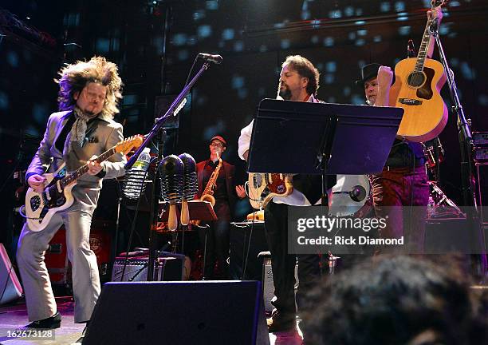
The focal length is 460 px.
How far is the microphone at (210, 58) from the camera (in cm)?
401.6
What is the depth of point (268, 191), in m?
3.393
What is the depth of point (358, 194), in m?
3.301
